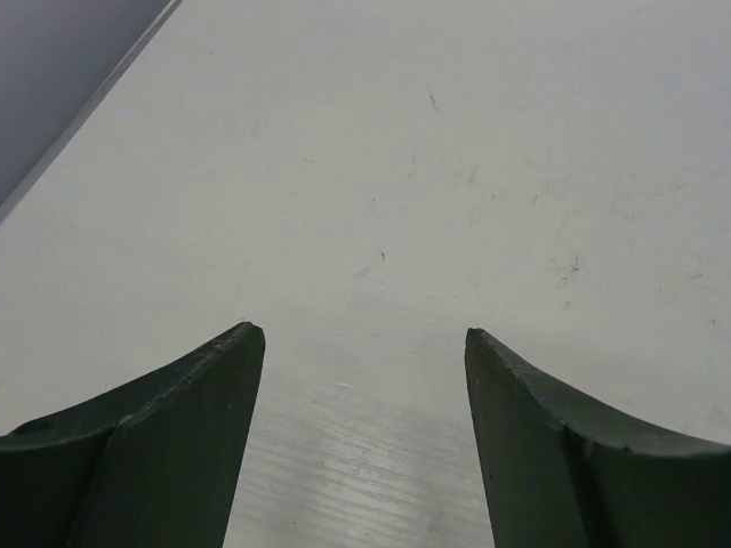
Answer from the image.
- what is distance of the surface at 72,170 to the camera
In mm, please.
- 279 mm
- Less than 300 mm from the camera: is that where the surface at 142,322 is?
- yes
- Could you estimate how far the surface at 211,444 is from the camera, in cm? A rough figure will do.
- 11 cm
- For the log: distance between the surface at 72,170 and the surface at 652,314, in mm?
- 314 mm
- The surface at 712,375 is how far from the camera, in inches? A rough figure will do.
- 9 in
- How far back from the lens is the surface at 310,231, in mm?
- 257 mm
